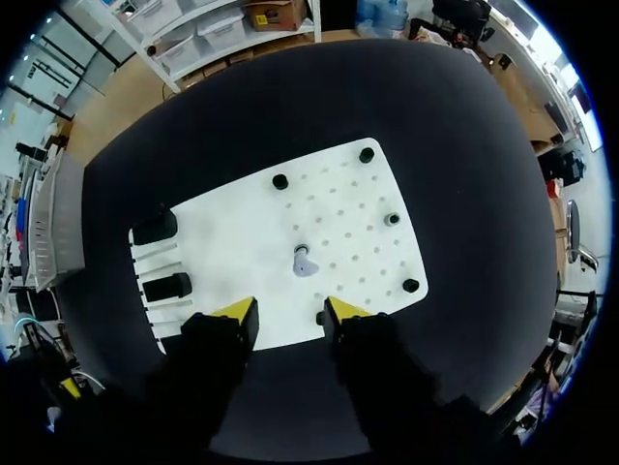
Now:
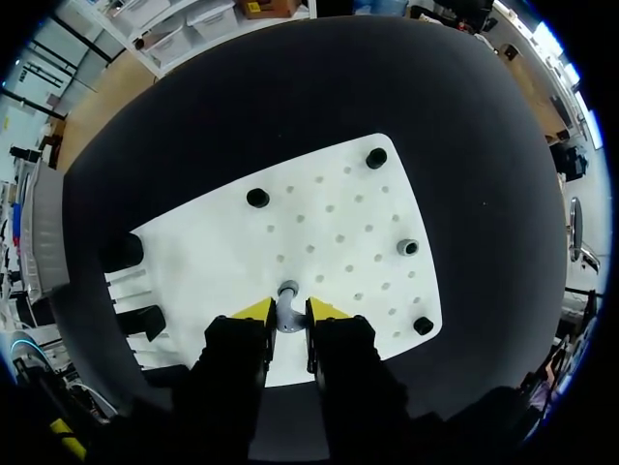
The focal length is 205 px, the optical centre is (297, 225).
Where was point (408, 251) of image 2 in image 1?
[392, 221]
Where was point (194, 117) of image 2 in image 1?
[224, 121]
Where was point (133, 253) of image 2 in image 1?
[170, 227]
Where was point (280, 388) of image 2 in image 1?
[287, 348]
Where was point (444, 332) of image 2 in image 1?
[431, 295]
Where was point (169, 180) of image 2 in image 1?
[203, 170]
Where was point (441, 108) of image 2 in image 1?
[421, 116]
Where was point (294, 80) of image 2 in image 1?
[305, 96]
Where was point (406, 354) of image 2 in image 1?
[400, 312]
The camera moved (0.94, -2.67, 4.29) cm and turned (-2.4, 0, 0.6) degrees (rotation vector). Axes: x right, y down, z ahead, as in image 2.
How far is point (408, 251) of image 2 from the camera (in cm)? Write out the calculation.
Match in image 1: (392, 221)
Lens distortion: too large to triangulate
Depth ≈ 11.3 cm
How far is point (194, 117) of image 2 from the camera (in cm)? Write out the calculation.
Match in image 1: (224, 121)
Lens distortion: too large to triangulate
Depth ≈ 14.8 cm
